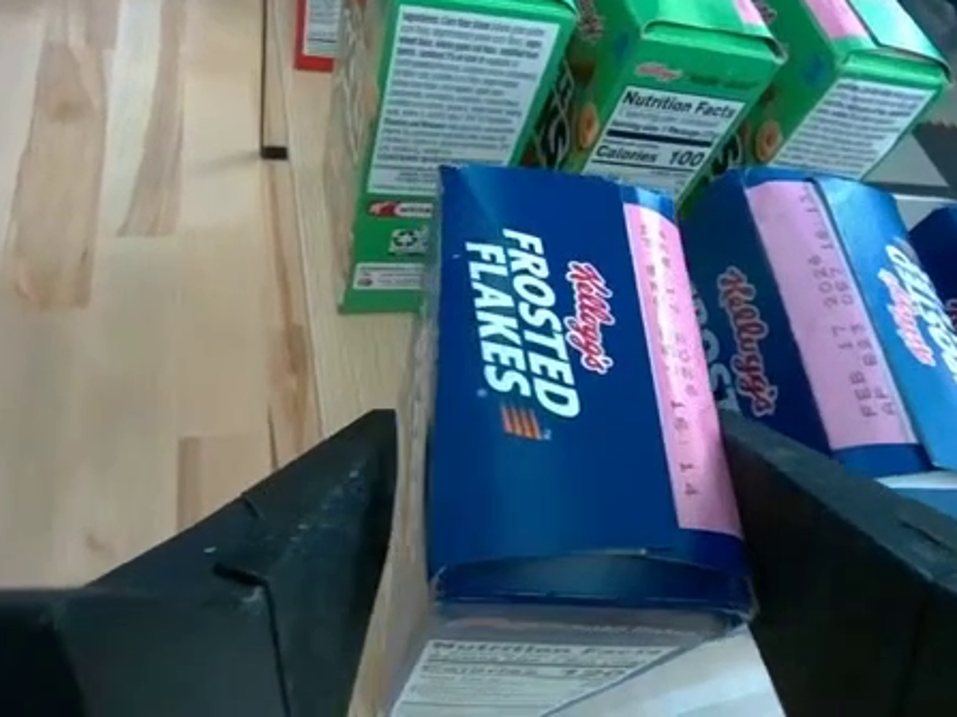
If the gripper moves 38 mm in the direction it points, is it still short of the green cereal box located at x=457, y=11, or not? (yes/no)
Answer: yes
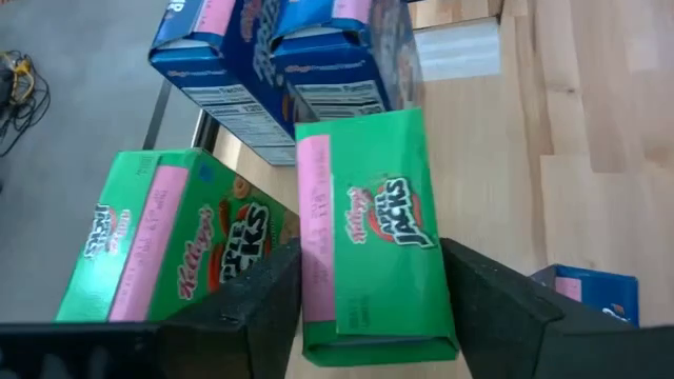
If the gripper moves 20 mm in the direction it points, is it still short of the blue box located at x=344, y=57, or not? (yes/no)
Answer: yes
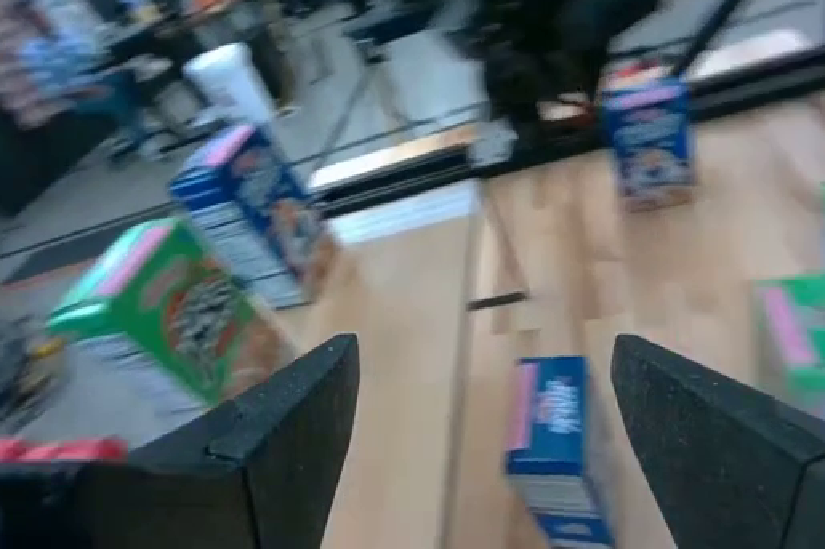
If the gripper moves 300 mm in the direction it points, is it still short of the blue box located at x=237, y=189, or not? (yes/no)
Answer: no
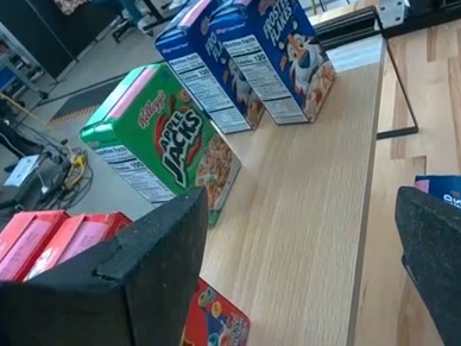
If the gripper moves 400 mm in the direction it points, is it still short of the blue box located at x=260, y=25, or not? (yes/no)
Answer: no
